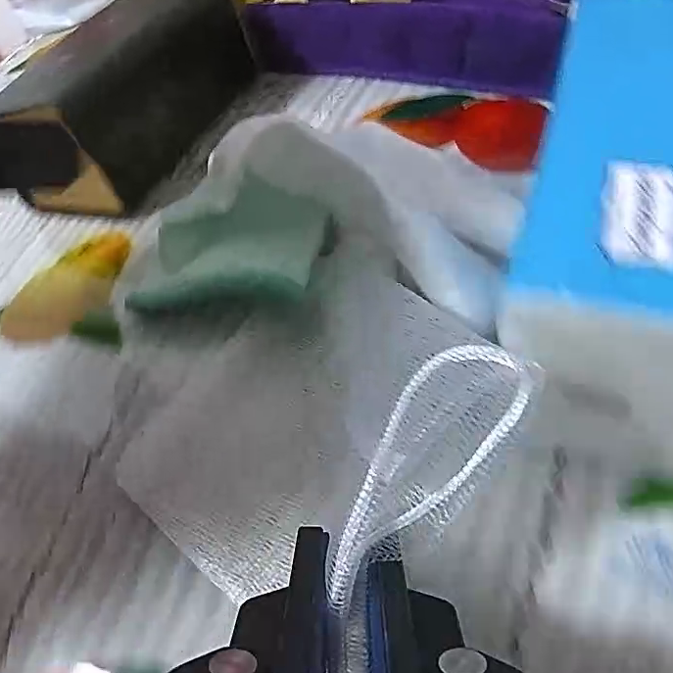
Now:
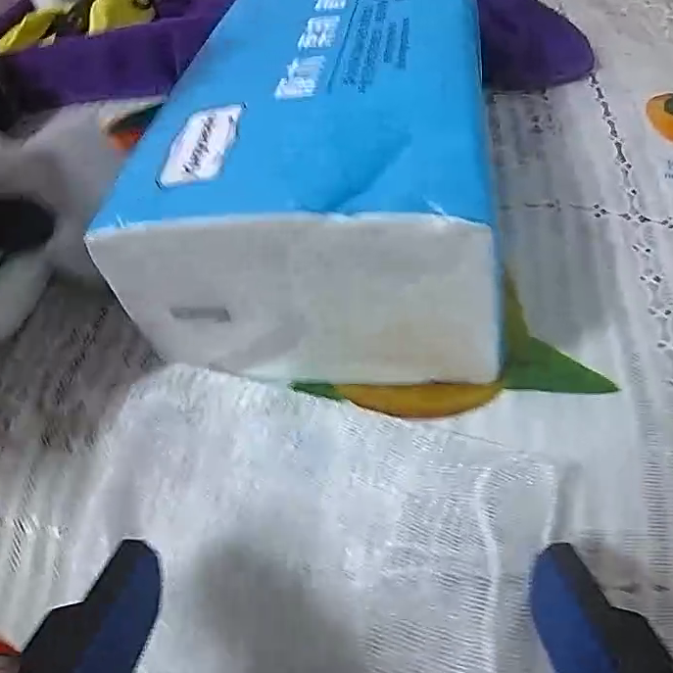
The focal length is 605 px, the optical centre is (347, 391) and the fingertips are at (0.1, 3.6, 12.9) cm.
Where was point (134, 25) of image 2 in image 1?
[406, 3]
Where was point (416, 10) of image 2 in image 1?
out of view
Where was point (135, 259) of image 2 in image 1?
[572, 337]
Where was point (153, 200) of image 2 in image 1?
[601, 273]
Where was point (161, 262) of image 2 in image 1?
[596, 347]
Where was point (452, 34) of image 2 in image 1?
out of view
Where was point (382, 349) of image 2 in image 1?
out of view
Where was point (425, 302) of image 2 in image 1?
out of view
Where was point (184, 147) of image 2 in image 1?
[621, 209]
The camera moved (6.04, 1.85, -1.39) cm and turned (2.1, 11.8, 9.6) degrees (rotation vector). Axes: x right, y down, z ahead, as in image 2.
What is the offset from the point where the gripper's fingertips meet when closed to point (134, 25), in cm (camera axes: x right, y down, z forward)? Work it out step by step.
In image 1: (406, 3)
Lens distortion: too large to triangulate
Depth by eye: about 23.4 cm
Right of the camera: about -10.0 cm
Down from the camera: about -17.2 cm
Offset = (right, down, depth) - fingertips = (-10.0, -17.2, 23.4) - (0.1, 3.6, 12.9) = (-10.1, -20.8, 10.5) cm
Is that point where the fingertips would close? no
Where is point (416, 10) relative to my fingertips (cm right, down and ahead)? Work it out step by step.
In image 1: out of view, so can't triangulate
Depth by eye: about 15.2 cm
Right of the camera: about 2.1 cm
Down from the camera: about -11.2 cm
Offset = (right, down, depth) - fingertips = (2.1, -11.2, 15.2) - (0.1, 3.6, 12.9) = (2.0, -14.8, 2.3) cm
Is that point where the fingertips would close? no
